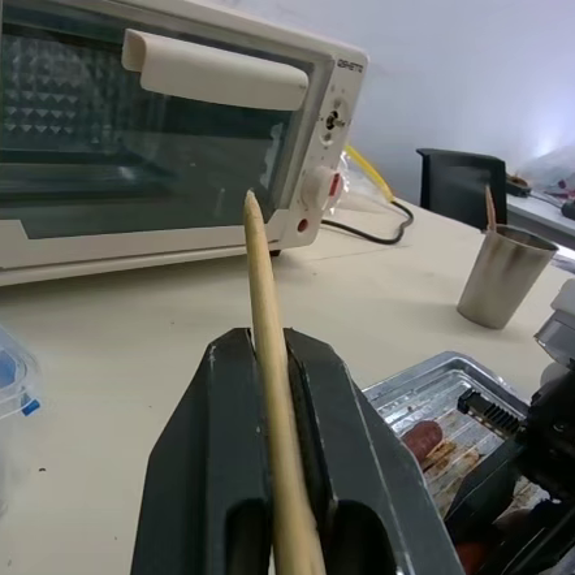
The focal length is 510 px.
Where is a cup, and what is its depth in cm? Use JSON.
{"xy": [514, 256], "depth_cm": 47.6}
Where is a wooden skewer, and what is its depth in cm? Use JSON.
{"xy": [294, 558], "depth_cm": 5.9}
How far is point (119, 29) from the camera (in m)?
0.285
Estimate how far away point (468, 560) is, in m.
0.214
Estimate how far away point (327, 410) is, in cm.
6.9
